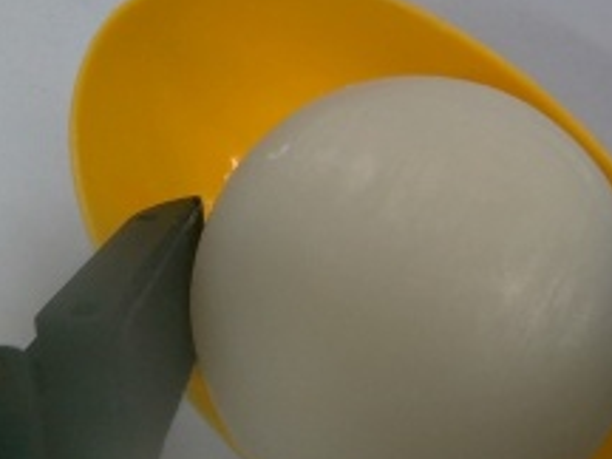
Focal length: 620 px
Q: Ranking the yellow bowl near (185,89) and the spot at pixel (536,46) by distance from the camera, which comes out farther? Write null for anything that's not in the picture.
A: My answer is the spot at pixel (536,46).
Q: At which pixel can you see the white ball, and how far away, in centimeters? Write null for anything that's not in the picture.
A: (415,330), 6.8 cm
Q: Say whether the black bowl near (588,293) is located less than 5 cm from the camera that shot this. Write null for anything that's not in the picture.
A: null
